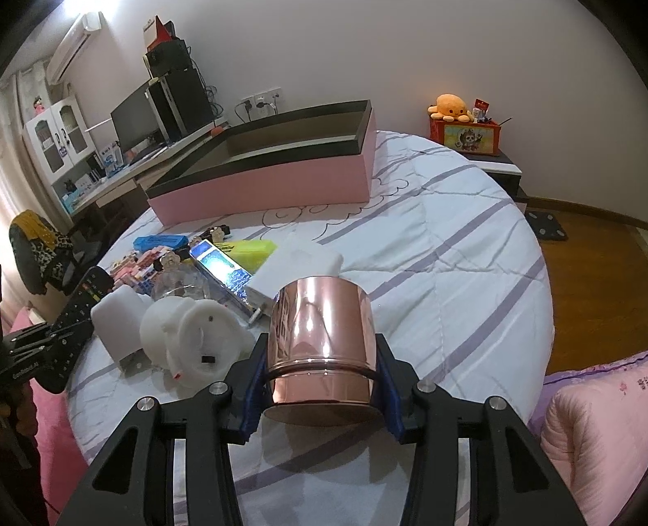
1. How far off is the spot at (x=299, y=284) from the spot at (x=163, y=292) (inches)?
~4.8 in
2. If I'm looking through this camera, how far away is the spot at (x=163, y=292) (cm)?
~15.9 cm
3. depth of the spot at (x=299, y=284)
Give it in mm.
~106 mm
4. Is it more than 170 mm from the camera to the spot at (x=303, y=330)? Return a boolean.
false
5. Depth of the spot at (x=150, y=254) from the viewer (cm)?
~20.6 cm
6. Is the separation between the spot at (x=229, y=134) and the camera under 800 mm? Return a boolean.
true
